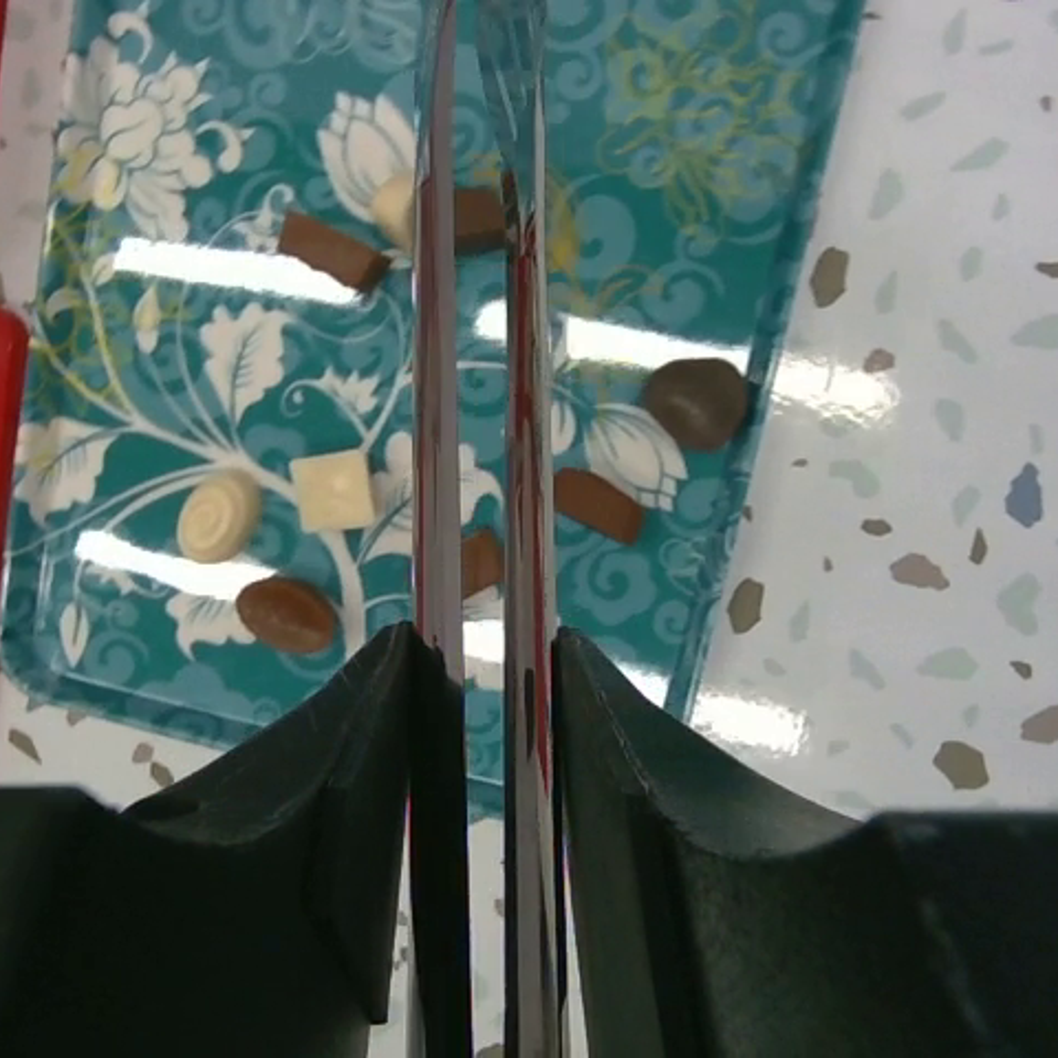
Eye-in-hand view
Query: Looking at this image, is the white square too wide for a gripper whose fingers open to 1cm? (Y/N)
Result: Y
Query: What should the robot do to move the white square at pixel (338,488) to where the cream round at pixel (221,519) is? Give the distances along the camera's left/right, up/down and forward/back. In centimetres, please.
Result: left 4.5 / down 1.1 / forward 0.9
